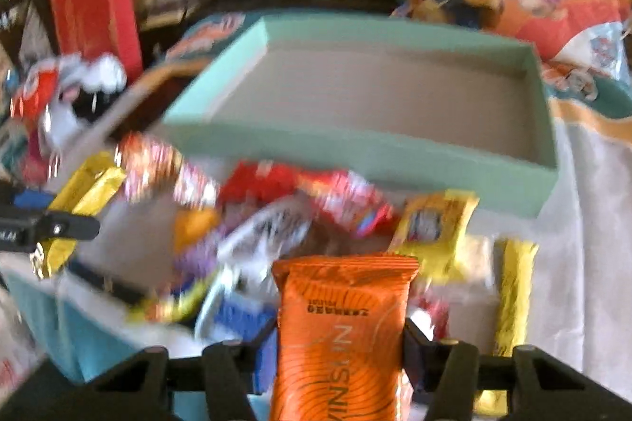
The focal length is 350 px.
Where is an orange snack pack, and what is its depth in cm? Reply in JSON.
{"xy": [344, 341], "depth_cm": 11.7}
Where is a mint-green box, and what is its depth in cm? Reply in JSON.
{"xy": [365, 165], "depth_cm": 29.5}
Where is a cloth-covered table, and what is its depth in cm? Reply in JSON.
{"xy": [612, 222], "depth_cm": 26.4}
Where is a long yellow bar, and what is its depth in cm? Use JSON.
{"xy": [512, 293], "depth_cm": 23.0}
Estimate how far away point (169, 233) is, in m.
0.306
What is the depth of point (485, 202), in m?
0.284
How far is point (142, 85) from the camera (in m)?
0.490
